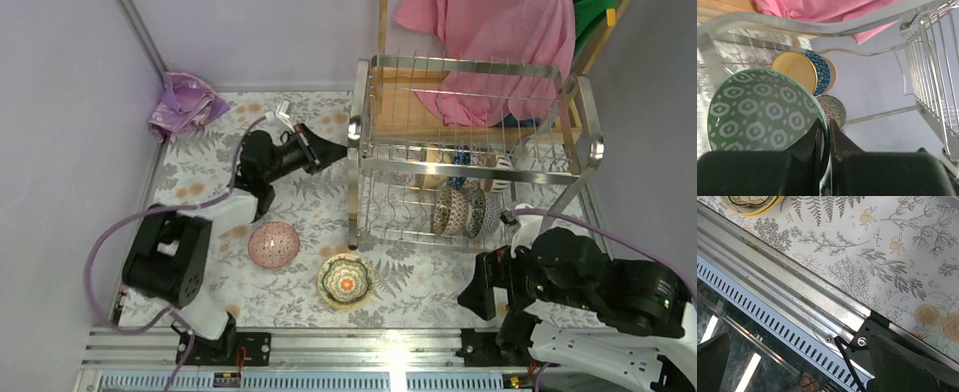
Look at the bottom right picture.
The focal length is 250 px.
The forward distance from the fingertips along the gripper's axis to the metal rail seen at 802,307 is 161 millimeters.
